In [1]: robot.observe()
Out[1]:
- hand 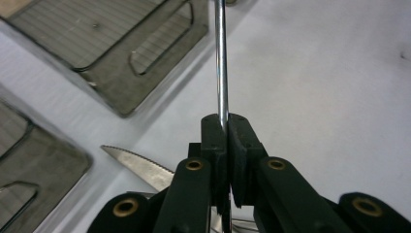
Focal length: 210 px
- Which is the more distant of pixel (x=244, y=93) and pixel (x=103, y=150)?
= pixel (x=244, y=93)
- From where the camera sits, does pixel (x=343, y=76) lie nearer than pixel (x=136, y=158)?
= no
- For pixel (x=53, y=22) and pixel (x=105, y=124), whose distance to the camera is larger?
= pixel (x=53, y=22)
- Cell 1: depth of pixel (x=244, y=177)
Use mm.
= 77
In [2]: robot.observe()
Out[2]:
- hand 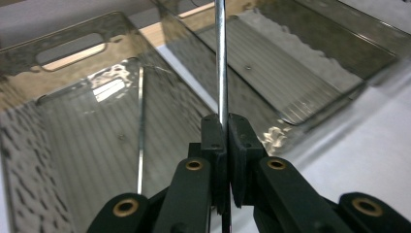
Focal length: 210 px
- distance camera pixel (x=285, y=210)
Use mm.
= 52
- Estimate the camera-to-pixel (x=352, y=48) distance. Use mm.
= 242
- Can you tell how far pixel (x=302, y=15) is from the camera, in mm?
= 276
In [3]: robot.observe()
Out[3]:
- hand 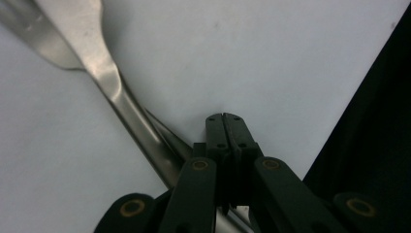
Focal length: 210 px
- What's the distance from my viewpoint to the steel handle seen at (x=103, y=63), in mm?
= 88
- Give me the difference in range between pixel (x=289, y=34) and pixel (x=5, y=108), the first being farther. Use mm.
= 21
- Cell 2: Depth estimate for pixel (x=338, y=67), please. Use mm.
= 266
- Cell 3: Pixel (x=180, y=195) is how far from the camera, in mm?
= 56
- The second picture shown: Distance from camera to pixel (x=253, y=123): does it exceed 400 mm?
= no
